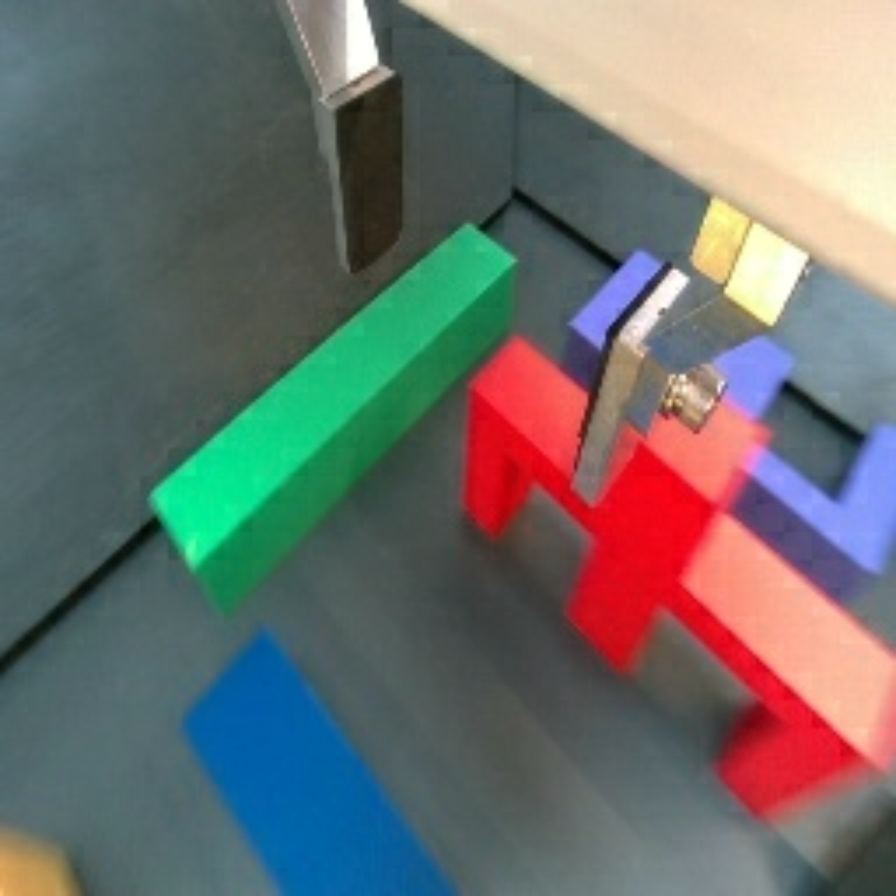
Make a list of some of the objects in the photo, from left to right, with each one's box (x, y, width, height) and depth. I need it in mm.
green rectangular block: [150, 228, 364, 384], 231 mm
blue rectangular block: [186, 634, 269, 262], 174 mm
red block: [466, 340, 430, 476], 163 mm
purple block: [564, 252, 332, 350], 228 mm
blue rectangular block: [564, 252, 98, 136], 284 mm
yellow block: [724, 224, 84, 102], 89 mm

